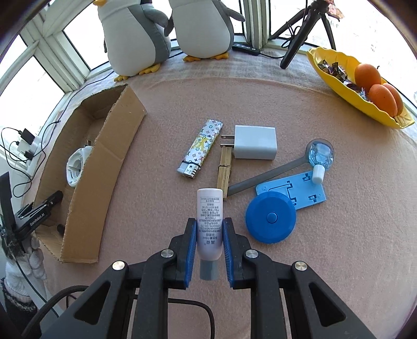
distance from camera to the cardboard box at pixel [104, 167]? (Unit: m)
0.171 m
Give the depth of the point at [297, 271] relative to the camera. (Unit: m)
0.061 m
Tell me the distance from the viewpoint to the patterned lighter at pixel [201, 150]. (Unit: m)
0.183 m
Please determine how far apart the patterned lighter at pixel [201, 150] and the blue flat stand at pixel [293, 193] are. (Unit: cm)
11.3 cm
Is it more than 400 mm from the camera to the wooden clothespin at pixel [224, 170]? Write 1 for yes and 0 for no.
0
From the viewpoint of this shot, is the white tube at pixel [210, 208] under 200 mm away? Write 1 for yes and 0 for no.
1
